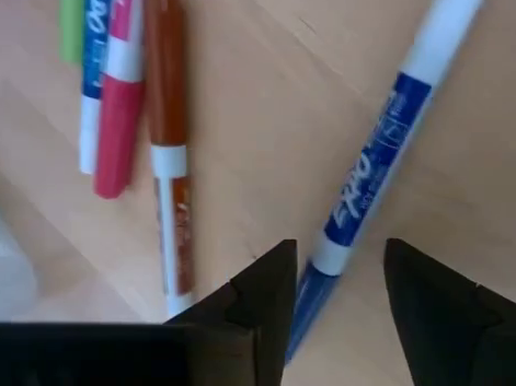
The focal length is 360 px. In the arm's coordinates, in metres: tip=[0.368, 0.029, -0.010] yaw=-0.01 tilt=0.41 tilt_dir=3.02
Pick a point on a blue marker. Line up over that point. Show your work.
Blue marker: at (369, 178)
Spot straight below the gripper: (344, 254)
Offset right in the image ≈ 0.008 m
Offset up in the image ≈ 0.025 m
Image right, in the arm's axes = (cos(yaw), sin(yaw)) = (cos(-0.01), sin(-0.01)) = (1.000, -0.010)
Image up, in the arm's axes = (-sin(yaw), cos(yaw)) = (0.010, 1.000)
Move = offset right × image right + offset up × image up = 0.008 × (1.000, -0.010) + 0.025 × (0.010, 1.000) = (0.008, 0.025) m
Goal = tip + move = (0.368, 0.029) + (0.008, 0.025) = (0.376, 0.054) m
Distance to move = √(0.008² + 0.025²) = 0.026 m
Lined up to begin with (within 0.02 m)? 0.026 ≥ 0.02, so no
